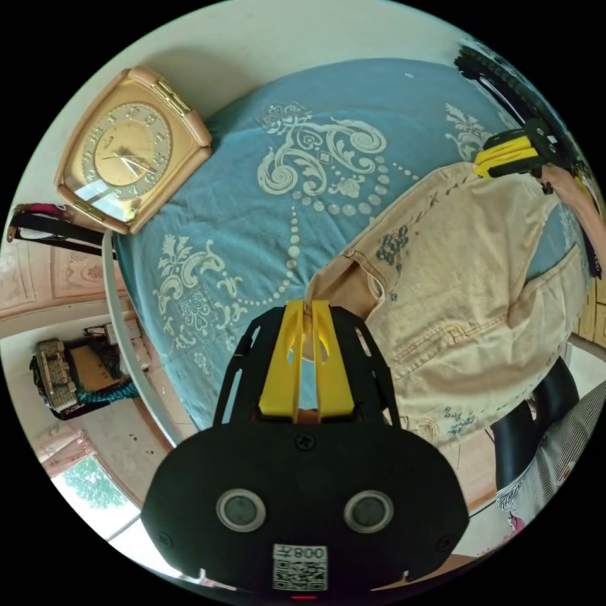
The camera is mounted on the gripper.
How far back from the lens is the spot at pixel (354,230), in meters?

Estimated at 0.319 m.

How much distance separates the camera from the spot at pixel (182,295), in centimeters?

Estimated at 43.5 cm.

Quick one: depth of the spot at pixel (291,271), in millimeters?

Roughly 358 mm from the viewpoint.

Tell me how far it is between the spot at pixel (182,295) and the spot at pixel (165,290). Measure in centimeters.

roughly 8.8 cm

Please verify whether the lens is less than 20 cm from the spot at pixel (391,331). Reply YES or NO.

NO

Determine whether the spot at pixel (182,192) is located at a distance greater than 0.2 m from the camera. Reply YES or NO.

YES

